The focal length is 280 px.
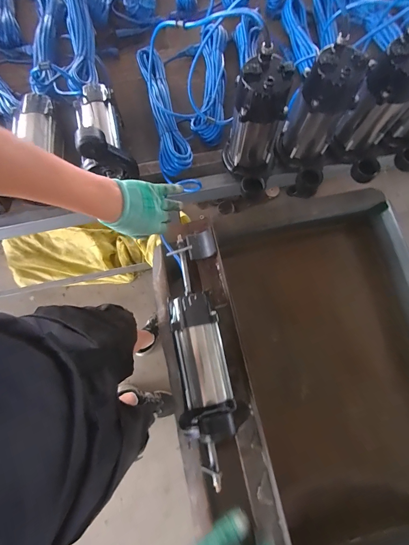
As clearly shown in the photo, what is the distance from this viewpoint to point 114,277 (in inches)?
53.49

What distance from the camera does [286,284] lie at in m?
0.835

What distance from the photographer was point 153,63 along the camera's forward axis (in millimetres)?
656

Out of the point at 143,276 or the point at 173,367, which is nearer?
the point at 173,367

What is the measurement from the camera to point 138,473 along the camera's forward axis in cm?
123.5

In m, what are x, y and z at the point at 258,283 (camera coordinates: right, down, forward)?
(0.165, 0.034, 0.848)

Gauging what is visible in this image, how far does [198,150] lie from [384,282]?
59.7 centimetres

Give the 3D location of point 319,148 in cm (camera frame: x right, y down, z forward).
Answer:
(25.4, -27.4, 61.5)

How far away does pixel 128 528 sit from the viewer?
112.8 cm

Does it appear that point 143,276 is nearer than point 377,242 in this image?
No

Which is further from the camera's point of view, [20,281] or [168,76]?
[20,281]

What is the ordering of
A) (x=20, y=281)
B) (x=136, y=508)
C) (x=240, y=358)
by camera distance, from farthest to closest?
(x=20, y=281)
(x=136, y=508)
(x=240, y=358)

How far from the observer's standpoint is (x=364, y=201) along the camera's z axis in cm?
64.8

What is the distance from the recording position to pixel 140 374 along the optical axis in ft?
4.354

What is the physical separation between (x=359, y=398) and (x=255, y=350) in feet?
0.924

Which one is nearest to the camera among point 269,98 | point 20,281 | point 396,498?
point 269,98

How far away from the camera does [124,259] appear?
1287 millimetres

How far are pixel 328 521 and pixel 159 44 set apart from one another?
1274mm

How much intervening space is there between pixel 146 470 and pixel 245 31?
1.635 m

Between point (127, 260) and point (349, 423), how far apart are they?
1.025 m

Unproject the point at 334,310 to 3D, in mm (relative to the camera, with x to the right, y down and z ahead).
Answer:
(368, 108, 787)

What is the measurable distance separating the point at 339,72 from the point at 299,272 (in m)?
0.498

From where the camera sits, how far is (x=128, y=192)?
0.451 meters
